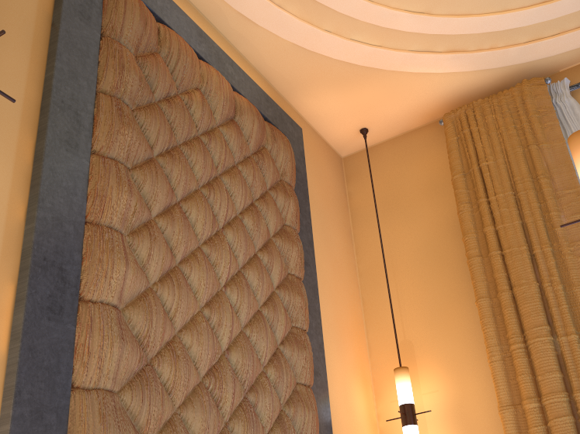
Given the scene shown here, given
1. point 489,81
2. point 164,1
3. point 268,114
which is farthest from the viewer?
point 489,81

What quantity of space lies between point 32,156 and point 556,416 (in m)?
2.69

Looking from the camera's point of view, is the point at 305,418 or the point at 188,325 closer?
the point at 188,325

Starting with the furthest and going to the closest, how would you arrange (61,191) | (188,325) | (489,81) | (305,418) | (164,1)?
1. (489,81)
2. (164,1)
3. (305,418)
4. (188,325)
5. (61,191)

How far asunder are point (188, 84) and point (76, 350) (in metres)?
1.53

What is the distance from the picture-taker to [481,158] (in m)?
4.23

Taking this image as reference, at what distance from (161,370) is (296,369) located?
38.9 inches

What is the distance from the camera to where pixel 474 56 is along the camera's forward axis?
166 inches

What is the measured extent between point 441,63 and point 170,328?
2582 mm

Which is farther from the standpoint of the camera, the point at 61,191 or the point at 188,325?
the point at 188,325

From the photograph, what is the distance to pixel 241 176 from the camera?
3410 millimetres

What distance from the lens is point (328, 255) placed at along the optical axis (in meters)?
4.28

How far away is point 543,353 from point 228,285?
1.72 m

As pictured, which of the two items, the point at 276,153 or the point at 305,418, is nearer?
the point at 305,418

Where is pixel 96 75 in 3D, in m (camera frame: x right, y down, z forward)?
(-0.75, -0.55, 2.74)

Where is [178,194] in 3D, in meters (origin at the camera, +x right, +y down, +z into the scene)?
(-0.46, -0.09, 2.92)

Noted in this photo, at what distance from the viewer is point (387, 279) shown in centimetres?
422

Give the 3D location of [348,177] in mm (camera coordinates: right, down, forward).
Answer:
(423, -290, 4986)

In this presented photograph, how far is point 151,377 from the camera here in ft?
7.79

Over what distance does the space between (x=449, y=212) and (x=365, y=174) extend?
748mm

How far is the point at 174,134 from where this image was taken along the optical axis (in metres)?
3.02

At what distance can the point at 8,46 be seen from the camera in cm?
245

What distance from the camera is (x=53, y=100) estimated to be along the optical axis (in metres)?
2.47
